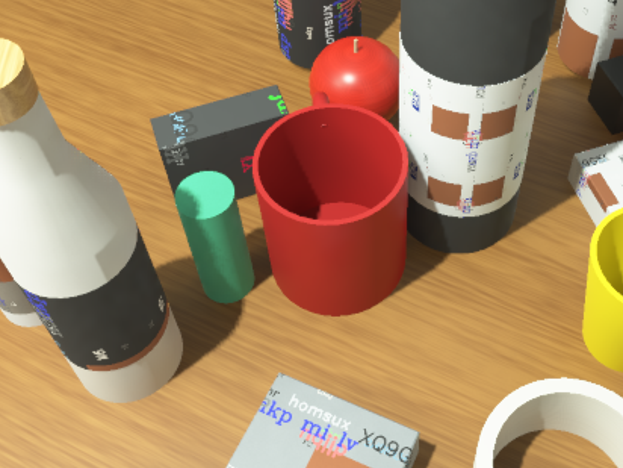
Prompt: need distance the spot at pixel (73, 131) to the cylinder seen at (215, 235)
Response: 19.9 cm

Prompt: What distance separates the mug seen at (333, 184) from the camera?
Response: 54.4 cm

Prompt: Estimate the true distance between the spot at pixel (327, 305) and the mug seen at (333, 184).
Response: 8.1 cm

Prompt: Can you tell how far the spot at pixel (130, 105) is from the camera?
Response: 62.7 cm

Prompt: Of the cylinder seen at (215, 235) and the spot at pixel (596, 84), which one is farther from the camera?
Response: The spot at pixel (596, 84)

